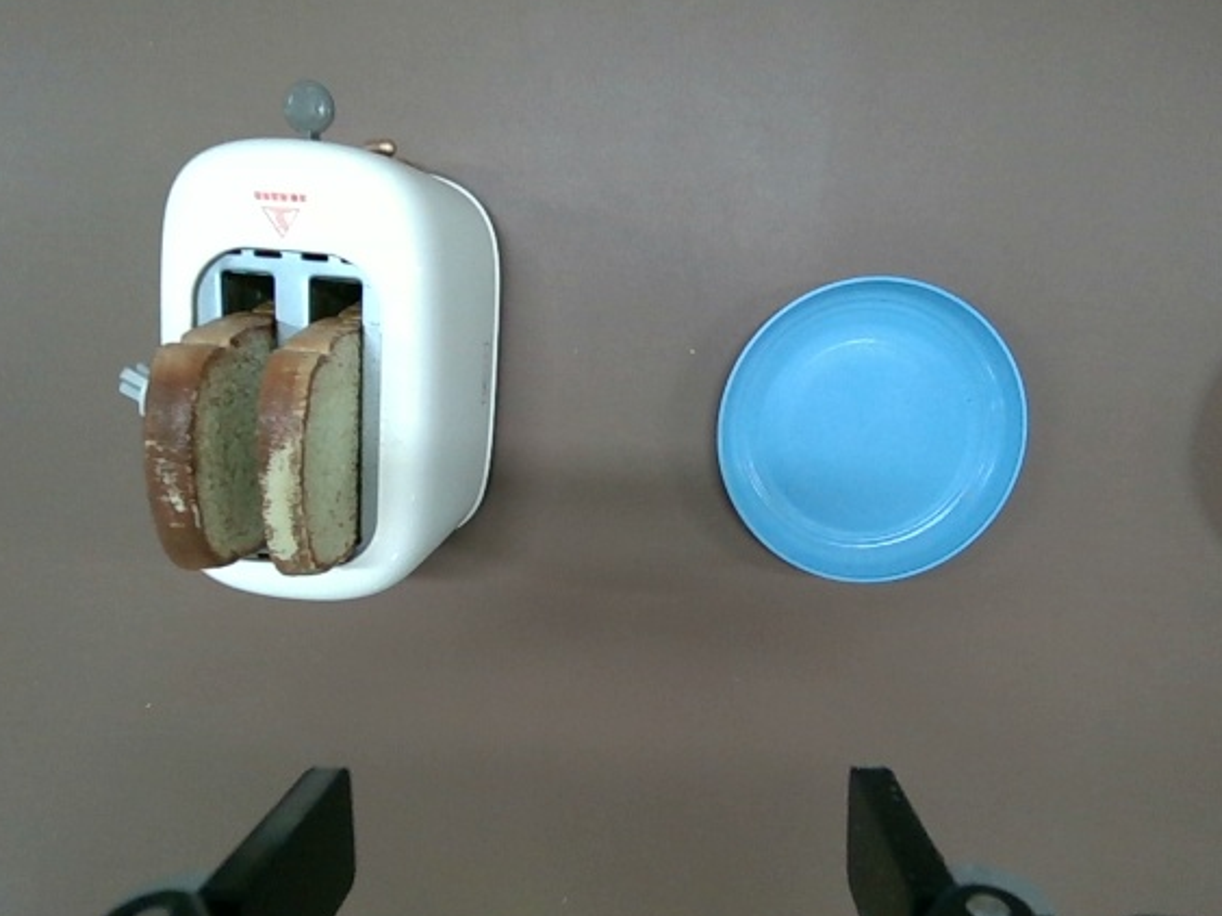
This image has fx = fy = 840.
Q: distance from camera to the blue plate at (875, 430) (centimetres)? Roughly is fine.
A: 56 cm.
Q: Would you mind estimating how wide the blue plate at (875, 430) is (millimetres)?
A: 198 mm.
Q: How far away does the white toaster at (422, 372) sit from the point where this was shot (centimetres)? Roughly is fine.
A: 41 cm.
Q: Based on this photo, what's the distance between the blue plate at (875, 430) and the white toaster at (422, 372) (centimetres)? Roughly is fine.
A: 30 cm.
